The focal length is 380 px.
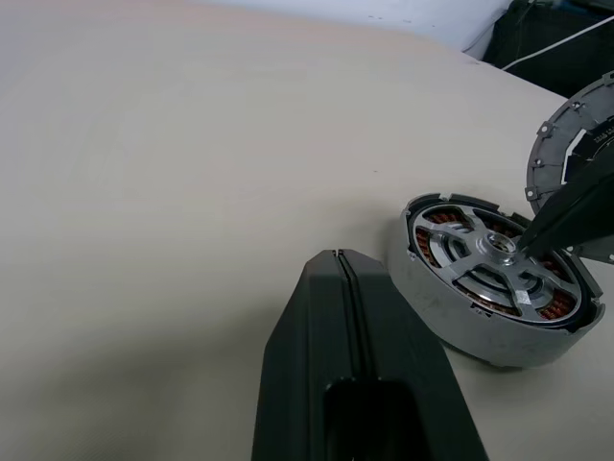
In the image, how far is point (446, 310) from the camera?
0.508 ft

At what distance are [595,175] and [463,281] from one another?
0.06 m

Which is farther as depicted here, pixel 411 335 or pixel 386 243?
pixel 386 243

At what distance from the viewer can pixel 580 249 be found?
0.17 metres

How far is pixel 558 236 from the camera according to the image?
0.480 feet

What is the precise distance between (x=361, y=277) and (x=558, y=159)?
0.473 feet

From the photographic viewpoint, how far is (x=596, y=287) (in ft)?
0.54

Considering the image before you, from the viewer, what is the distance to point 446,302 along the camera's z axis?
0.505ft

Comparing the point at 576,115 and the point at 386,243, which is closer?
the point at 576,115

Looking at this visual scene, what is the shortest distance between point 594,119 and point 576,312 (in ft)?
0.27

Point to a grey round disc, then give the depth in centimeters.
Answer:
[561, 144], 16.4 centimeters

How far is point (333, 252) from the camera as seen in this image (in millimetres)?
94

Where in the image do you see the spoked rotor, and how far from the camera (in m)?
[491, 262], 0.165 m

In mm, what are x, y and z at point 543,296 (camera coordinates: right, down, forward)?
(101, 23, 157)

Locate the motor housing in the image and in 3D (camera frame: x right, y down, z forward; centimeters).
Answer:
(451, 322), at (6.0, 3.4, 15.4)

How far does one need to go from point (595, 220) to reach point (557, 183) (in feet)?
0.13

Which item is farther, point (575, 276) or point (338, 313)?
point (575, 276)

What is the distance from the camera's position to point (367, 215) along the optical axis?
0.714 feet

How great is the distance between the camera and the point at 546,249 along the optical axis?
0.15 m

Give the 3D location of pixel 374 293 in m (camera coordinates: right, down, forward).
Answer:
(0.013, 0.010, 0.072)
